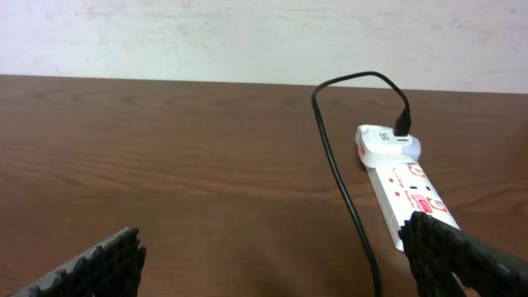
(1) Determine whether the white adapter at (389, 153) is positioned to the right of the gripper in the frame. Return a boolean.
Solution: true
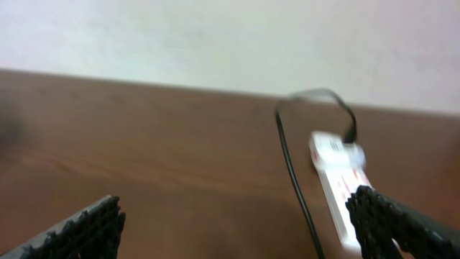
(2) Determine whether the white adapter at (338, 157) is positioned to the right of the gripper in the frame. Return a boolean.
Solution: true
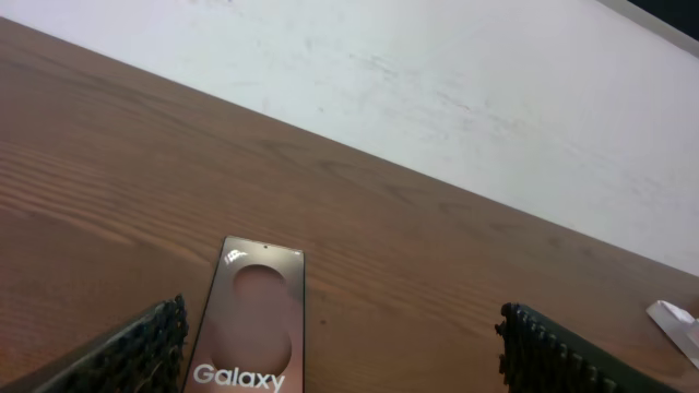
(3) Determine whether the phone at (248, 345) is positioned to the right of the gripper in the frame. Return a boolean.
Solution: false
